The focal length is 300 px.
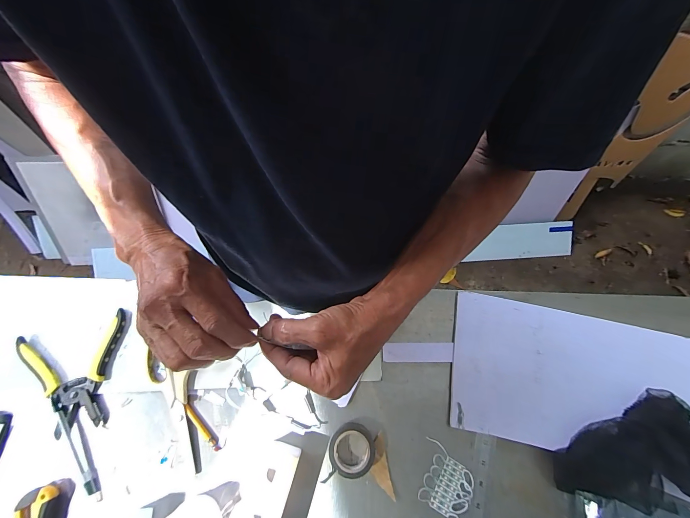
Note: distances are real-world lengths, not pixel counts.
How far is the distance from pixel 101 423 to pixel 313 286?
367mm

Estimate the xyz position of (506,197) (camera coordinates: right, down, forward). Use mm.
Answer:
(165, -62, 302)

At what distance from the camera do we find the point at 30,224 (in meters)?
1.250

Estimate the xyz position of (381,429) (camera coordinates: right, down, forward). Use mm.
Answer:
(52, 239, 415)

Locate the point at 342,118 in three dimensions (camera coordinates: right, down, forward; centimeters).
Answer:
(-0.2, -9.1, 19.2)

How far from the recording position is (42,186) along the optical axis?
110.3 cm

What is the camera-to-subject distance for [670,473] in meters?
0.364

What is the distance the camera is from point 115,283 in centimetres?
47.8

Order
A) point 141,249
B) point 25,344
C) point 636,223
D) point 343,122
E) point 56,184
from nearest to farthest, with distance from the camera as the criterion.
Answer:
point 343,122 < point 141,249 < point 25,344 < point 56,184 < point 636,223

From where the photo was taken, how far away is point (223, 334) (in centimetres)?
24.1

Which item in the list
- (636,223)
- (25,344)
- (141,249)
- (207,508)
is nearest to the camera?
(141,249)

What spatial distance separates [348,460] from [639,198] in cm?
184.0

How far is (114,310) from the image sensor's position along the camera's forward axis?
46.0 centimetres

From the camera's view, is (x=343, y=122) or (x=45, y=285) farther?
(x=45, y=285)

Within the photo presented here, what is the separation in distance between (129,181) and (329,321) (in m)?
0.246

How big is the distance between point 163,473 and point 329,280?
1.156 ft

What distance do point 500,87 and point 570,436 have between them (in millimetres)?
460

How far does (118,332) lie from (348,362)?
1.287 ft

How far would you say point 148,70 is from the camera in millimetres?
177

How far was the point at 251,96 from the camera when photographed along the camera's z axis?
6.78 inches

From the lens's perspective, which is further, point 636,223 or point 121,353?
point 636,223

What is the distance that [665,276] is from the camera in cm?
132.6

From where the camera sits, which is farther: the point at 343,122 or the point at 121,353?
the point at 121,353
